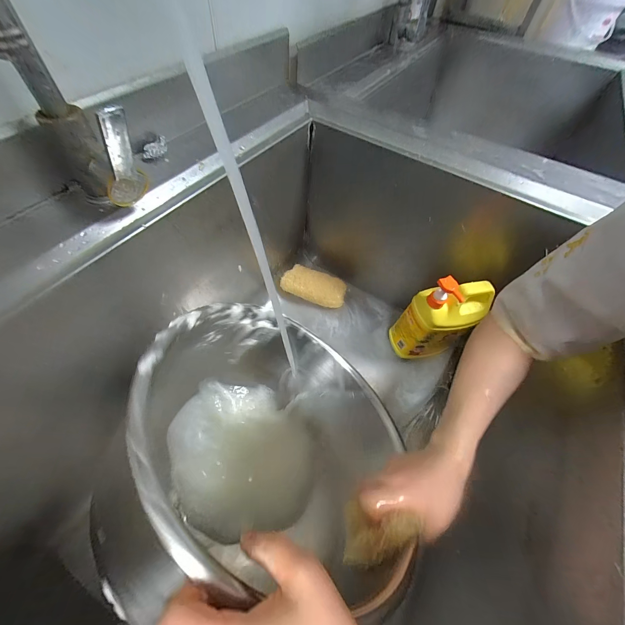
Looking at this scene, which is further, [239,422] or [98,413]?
[239,422]

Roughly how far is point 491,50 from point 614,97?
0.415 metres

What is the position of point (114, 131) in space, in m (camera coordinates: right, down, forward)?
(-0.177, -0.162, 0.255)

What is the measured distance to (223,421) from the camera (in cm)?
52.5

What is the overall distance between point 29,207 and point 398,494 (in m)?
0.539

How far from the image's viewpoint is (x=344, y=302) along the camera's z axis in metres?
0.786

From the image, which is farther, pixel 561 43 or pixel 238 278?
pixel 561 43

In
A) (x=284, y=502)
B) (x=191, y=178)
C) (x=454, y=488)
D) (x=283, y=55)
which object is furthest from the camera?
(x=283, y=55)

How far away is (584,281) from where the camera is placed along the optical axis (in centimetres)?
24.7

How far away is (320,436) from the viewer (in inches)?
21.08

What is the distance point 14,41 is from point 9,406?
1.287 ft

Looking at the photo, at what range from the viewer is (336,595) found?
17.5 centimetres

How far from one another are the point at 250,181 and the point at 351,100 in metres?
0.303

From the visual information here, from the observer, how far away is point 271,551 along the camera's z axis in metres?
0.193

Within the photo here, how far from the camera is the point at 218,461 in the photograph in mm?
504

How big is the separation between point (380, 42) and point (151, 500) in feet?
3.624

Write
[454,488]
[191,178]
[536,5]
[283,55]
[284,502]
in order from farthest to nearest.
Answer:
[536,5] → [283,55] → [284,502] → [191,178] → [454,488]

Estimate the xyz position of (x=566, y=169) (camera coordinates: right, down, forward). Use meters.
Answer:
(0.431, -0.242, 0.485)

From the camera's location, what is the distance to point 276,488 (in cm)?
50.8

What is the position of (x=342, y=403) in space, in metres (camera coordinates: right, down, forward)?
(0.053, 0.164, 0.515)

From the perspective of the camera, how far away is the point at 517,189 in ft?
1.526

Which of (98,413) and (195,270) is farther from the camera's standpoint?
(195,270)

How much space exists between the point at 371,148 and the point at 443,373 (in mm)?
503
